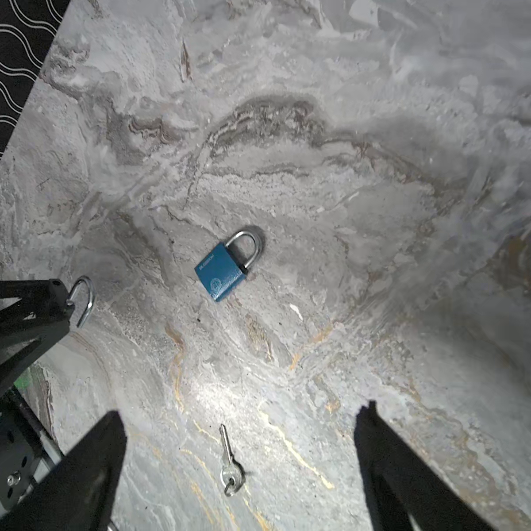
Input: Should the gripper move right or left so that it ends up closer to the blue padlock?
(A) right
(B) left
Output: B
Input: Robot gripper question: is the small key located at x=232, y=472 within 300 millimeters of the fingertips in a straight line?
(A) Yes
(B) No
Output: A
